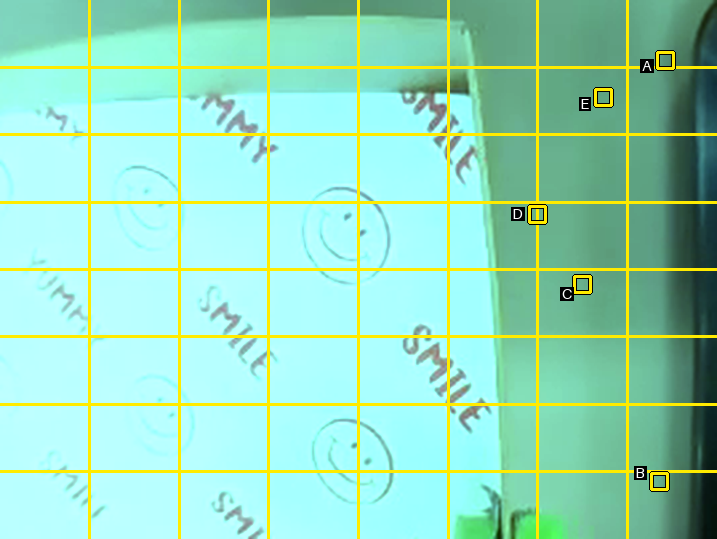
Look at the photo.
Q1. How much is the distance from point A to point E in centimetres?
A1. 2.7

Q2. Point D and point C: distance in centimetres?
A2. 3.2

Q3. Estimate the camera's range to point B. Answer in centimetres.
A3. 37.3

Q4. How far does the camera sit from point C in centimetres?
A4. 36.0

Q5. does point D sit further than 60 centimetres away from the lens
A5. Nope

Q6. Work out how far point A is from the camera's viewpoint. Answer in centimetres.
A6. 33.6

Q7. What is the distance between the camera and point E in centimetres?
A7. 34.3

